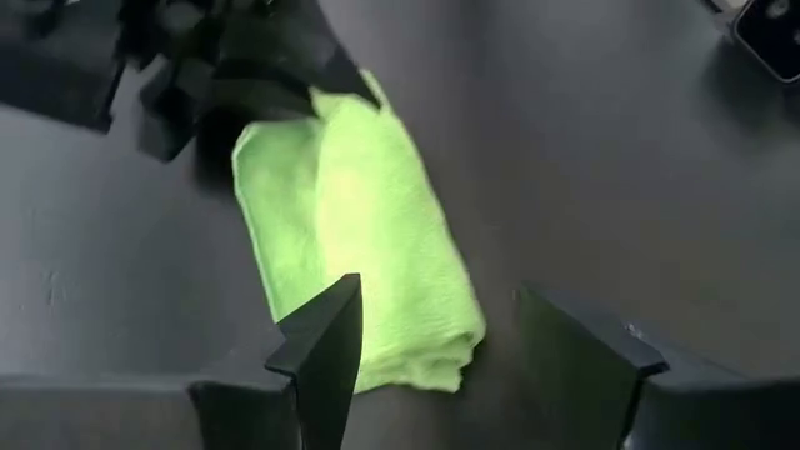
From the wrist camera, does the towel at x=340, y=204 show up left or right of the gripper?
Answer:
Left.
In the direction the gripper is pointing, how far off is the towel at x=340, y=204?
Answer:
About 7.0 centimeters.
